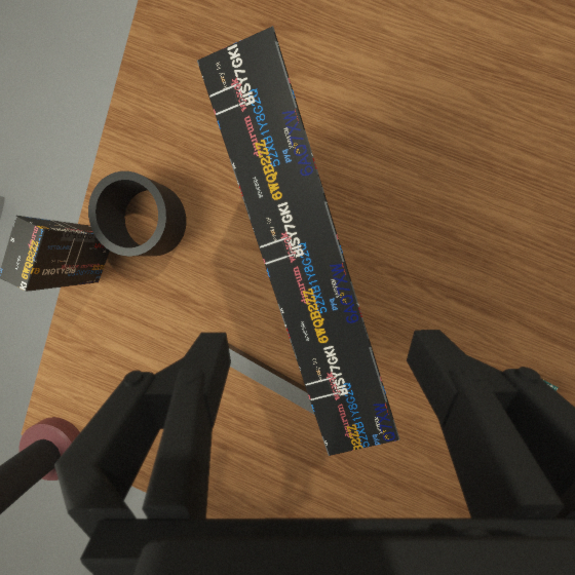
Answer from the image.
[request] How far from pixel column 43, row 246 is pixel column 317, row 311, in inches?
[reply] 12
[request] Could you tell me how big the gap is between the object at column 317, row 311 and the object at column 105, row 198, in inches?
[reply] 4
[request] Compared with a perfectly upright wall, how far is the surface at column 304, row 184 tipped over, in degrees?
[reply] 90
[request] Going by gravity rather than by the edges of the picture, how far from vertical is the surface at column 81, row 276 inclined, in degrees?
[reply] 0
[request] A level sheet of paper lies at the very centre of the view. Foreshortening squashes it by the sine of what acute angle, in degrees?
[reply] 81
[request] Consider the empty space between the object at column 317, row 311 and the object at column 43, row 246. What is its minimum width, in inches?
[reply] 8
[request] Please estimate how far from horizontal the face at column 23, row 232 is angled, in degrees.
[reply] 0
